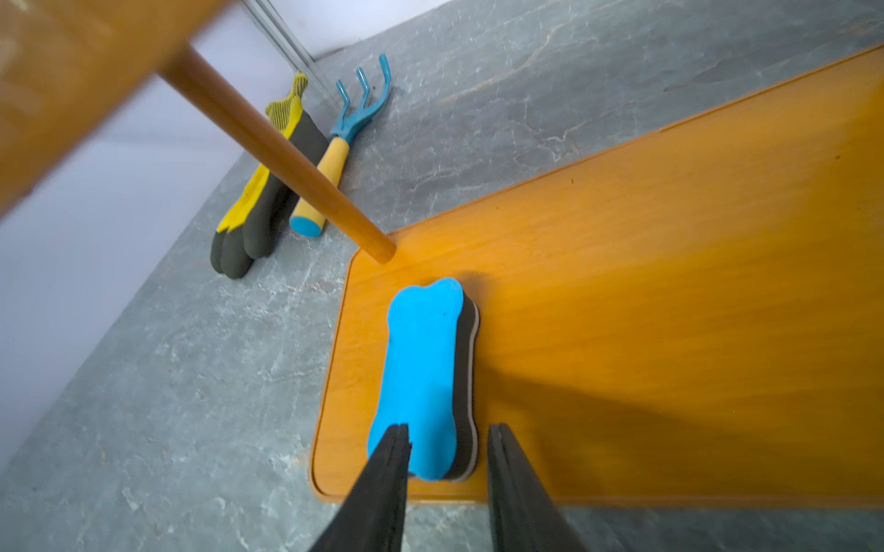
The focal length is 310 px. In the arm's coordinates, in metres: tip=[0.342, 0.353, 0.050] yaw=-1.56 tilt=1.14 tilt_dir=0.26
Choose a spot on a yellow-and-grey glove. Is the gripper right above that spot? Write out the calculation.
Yellow-and-grey glove: pixel (268, 192)
Where the gripper would land: (455, 448)
Error right in the image ~ -0.188 m
Error up in the image ~ 0.204 m
Image right, in the arm's axes = (cos(yaw), sin(yaw)) = (cos(-1.56), sin(-1.56)) = (0.011, -1.000)
Image up, in the arm's axes = (-sin(yaw), cos(yaw)) = (1.000, 0.011)
Move = error right * image right + error up * image up = -0.188 * (0.011, -1.000) + 0.204 * (1.000, 0.011) = (0.202, 0.190) m
Goal = tip + move = (0.342, 0.353) + (0.202, 0.190) = (0.544, 0.543) m
Distance to move = sqrt(0.202**2 + 0.190**2) = 0.277 m
Lined up (within 0.02 m)? 0.277 >= 0.02, so no
